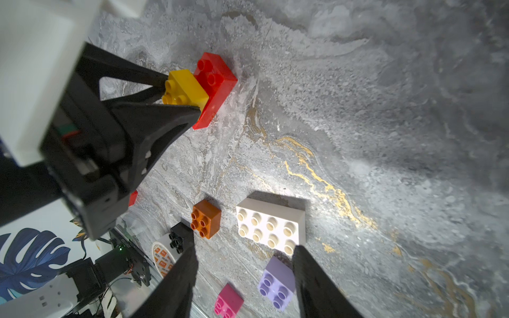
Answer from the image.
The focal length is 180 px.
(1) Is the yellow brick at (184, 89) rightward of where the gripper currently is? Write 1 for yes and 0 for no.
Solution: 0
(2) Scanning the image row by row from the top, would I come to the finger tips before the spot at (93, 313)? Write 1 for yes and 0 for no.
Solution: 1
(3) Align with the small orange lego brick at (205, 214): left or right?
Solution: left
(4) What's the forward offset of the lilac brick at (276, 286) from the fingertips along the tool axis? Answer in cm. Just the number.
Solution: 4.0
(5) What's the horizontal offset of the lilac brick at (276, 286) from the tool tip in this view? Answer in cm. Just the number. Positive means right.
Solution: 2.8
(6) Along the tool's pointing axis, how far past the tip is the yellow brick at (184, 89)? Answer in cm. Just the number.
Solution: 9.9
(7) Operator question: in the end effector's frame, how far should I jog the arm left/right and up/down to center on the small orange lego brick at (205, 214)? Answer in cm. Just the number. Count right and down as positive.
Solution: -5.1, 6.7
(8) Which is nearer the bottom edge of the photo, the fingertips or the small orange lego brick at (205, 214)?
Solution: the fingertips
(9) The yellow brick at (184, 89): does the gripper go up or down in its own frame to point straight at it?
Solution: up
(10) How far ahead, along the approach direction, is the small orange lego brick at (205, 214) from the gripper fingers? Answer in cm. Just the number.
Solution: 9.9
